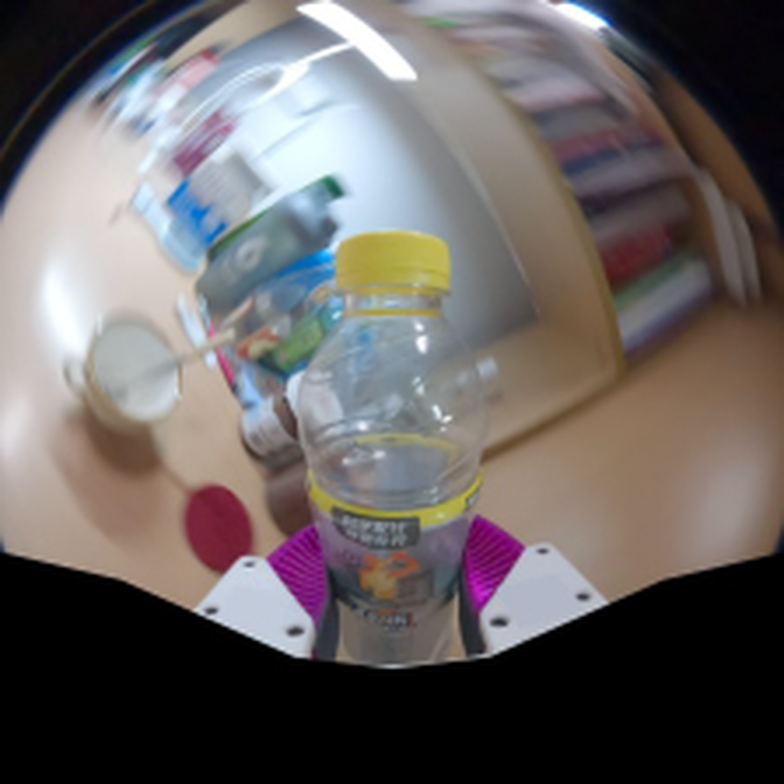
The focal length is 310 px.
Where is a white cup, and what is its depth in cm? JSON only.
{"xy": [145, 348], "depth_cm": 19.5}
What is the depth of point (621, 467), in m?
0.24
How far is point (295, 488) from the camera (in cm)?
33.3
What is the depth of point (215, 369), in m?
0.35
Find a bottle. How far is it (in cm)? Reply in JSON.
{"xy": [393, 418], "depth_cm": 7.6}
